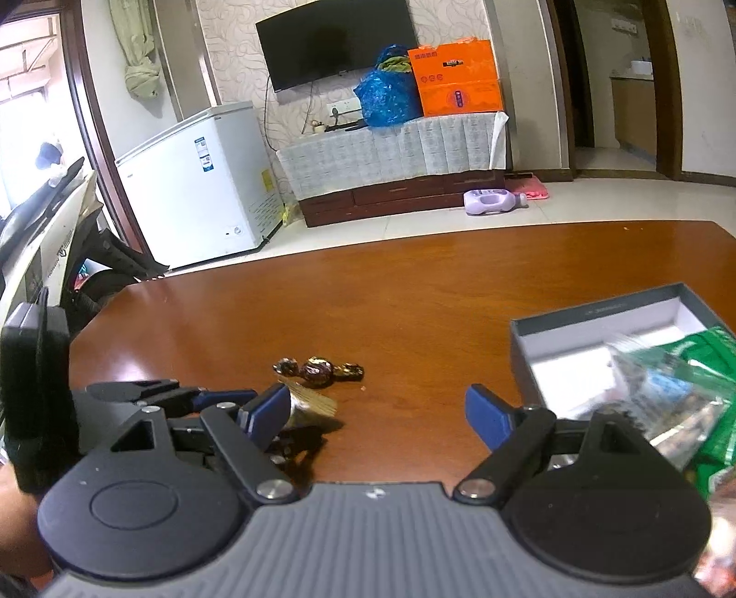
**Question:** What distance separates the spot at (563, 435) from the camera, in centimeters? Number only.
**Answer:** 7.9

**Question:** Quick one: the spot at (568, 387) nearer the lens than the spot at (624, 103)?
**Answer:** yes

**Question:** Would you say the spot at (401, 316) or the spot at (346, 364) is farther from the camera?
**Answer:** spot at (401, 316)

**Question:** What's the depth to the spot at (566, 278), in centimeters? Number only.
**Answer:** 30.5

